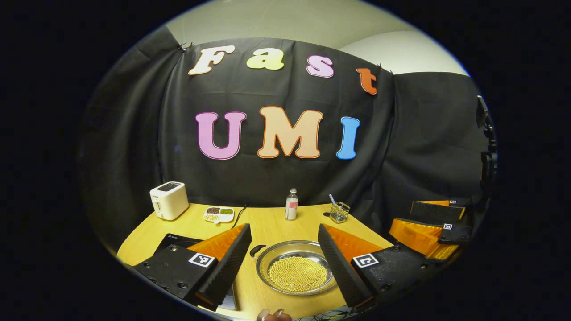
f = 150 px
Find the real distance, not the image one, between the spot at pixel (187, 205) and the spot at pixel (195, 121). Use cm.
53.9 cm
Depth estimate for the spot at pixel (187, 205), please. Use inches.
24.8 in
